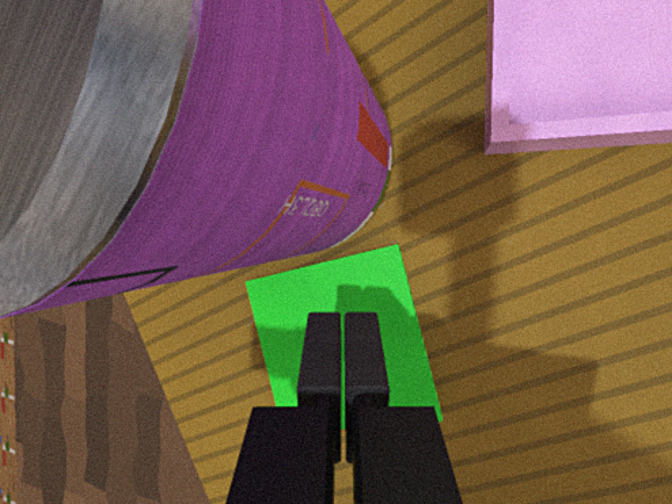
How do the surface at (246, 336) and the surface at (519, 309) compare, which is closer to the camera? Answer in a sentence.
Of the surface at (246, 336) and the surface at (519, 309), the one in front from the camera's view is the surface at (519, 309).
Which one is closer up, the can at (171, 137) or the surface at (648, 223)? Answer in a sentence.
Checking the can at (171, 137) against the surface at (648, 223), the one with less depth is the can at (171, 137).
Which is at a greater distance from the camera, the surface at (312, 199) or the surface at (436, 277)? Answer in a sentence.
As for the surface at (312, 199) and the surface at (436, 277), the farther away is the surface at (436, 277).
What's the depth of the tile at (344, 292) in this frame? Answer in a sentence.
In this image, the depth of the tile at (344, 292) is roughly 133 millimetres.
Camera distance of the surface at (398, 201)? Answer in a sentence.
The image puts the surface at (398, 201) at a depth of 127 millimetres.
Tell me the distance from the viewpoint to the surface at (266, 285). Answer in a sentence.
From the lens, the surface at (266, 285) is about 143 millimetres away.
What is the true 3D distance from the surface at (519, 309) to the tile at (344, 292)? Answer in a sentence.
distance from the surface at (519, 309) to the tile at (344, 292) is roughly 63 millimetres
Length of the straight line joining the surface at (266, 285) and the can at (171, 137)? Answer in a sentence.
The can at (171, 137) lies at a distance from the surface at (266, 285) of about 117 millimetres.
